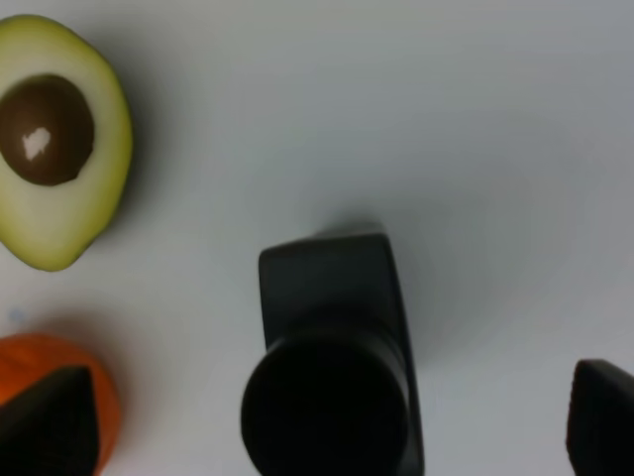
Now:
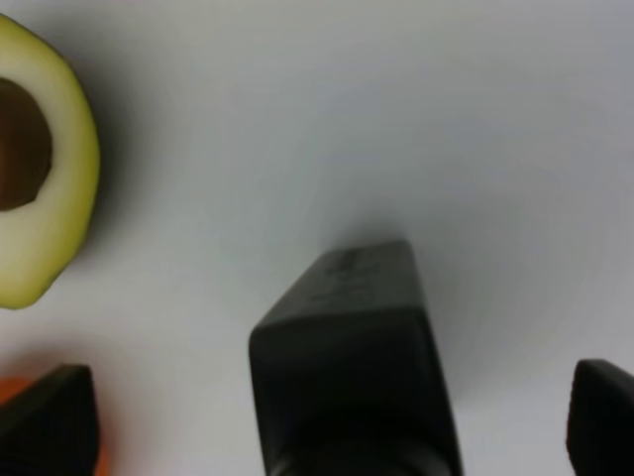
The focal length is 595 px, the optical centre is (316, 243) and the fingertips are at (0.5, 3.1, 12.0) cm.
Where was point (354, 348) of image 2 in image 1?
[334, 260]
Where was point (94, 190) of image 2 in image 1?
[126, 174]
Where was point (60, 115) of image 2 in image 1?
[102, 108]
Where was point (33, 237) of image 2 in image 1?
[72, 209]
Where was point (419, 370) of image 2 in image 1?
[380, 276]
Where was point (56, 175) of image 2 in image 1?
[95, 158]
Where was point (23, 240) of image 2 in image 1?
[63, 212]
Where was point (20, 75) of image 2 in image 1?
[73, 75]
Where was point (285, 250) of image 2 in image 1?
[281, 233]
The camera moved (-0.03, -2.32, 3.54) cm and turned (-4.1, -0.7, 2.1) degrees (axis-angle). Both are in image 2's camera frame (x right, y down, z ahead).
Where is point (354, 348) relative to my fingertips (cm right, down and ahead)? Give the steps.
In image 1: (334, 260)
Lens distortion: small
With the camera's turn undone = (334, 260) rotated by (4.1, 0.7, -2.1) degrees = (341, 217)
Parallax in y = 217 - 348 = -131 px
Pixels from centre = 217 - 243 = -26 px
Depth = (focal length * move down - pixels from centre * move ahead) / parallax = (595 * (-2.32) - (-26) * 3.54) / (-131) = (-1380.4 - (-92.04)) / (-131) = -1288.36 / (-131) = 9.8 cm
Right of the camera = (x - centre x) * depth / focal length = (354 - 316) * 9.8 / 595 = 0.6 cm
Down from the camera = (y - centre y) * depth / focal length = (348 - 243) * 9.8 / 595 = 1.7 cm
From the fingertips = (right, down, depth) - fingertips = (0.6, 1.7, 9.8) - (0.5, 3.1, 12.0) = (0.1, -1.4, -2.2) cm
Between the fingers? no
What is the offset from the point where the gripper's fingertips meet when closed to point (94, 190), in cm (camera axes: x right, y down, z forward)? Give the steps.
In image 1: (126, 174)
Lens distortion: small
With the camera's turn undone = (126, 174) rotated by (4.1, 0.7, -2.1) degrees = (129, 138)
Parallax in y = 138 - 190 = -52 px
Pixels from centre = 138 - 243 = -105 px
Depth = (focal length * move down - pixels from centre * move ahead) / parallax = (595 * (-2.32) - (-105) * 3.54) / (-52) = (-1380.4 - (-371.7)) / (-52) = -1008.7 / (-52) = 19.4 cm
Right of the camera = (x - centre x) * depth / focal length = (94 - 316) * 19.4 / 595 = -7.2 cm
Down from the camera = (y - centre y) * depth / focal length = (190 - 243) * 19.4 / 595 = -1.7 cm
From the fingertips = (right, down, depth) - fingertips = (-7.2, -1.7, 19.4) - (0.5, 3.1, 12.0) = (-7.7, -4.8, 7.4) cm
Between the fingers? no
